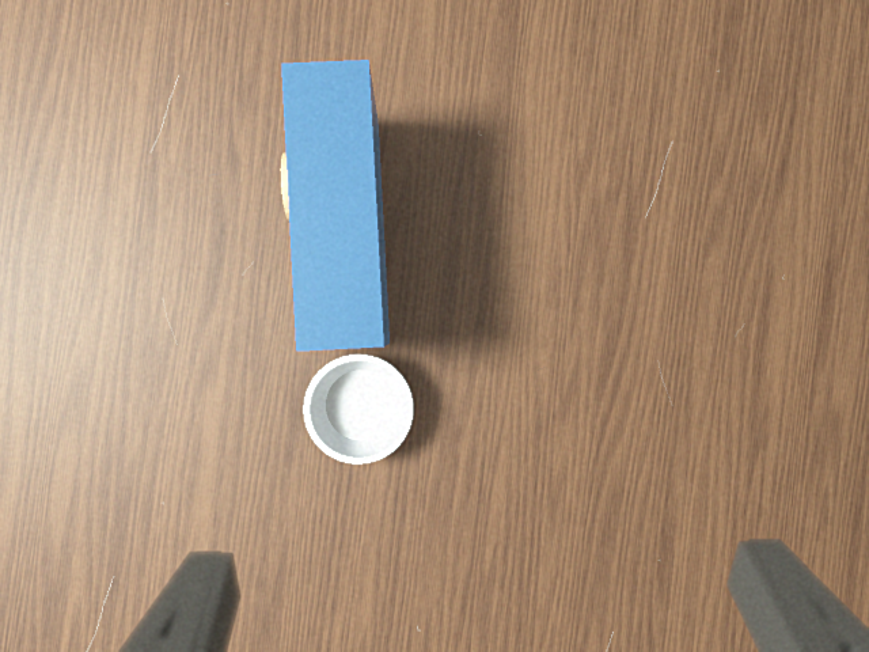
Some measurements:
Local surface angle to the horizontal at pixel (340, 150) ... 0°
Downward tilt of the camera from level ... 88°
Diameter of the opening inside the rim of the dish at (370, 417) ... 6 cm
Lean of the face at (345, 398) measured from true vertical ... 90°
